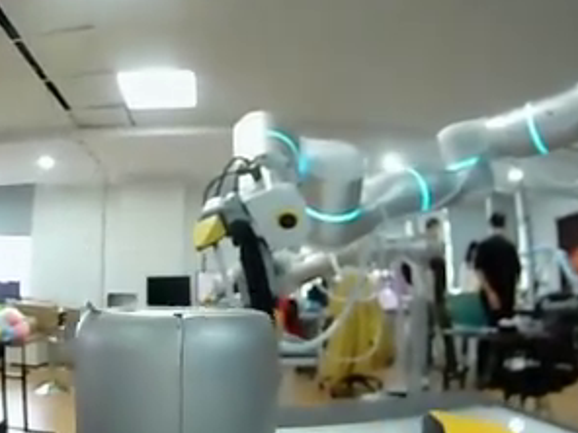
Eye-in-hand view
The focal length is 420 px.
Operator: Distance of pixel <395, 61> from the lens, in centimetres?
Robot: 301.4 centimetres
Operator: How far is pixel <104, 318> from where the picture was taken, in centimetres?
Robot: 6.7 centimetres
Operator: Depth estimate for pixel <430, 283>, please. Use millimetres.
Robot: 2159 millimetres
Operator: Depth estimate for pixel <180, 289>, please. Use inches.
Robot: 166.5 inches
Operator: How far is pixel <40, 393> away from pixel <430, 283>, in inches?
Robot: 132.5 inches
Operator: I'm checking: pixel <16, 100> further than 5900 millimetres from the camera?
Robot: no
